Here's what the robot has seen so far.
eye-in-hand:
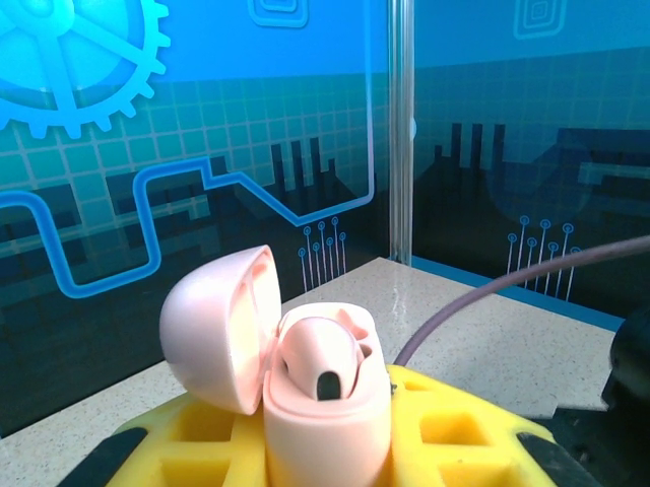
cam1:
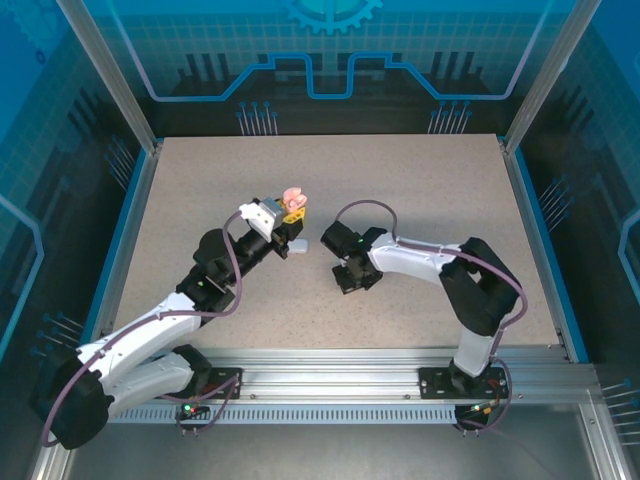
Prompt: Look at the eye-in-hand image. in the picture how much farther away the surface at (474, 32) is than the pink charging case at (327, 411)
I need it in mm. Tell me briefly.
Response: Approximately 641 mm.

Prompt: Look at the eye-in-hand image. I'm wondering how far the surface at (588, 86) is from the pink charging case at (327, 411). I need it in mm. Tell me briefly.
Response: 722 mm

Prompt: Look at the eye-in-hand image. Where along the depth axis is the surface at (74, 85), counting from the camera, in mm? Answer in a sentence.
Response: It's 468 mm away.

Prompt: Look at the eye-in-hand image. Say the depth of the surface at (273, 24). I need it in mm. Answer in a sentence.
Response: The depth is 625 mm.

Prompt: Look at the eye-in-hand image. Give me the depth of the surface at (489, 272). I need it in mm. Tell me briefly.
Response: 813 mm, roughly.

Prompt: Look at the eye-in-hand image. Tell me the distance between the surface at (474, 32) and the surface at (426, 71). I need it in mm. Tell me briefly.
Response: Around 115 mm.

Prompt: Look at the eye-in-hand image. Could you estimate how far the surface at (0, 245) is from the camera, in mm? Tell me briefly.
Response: Roughly 452 mm from the viewpoint.

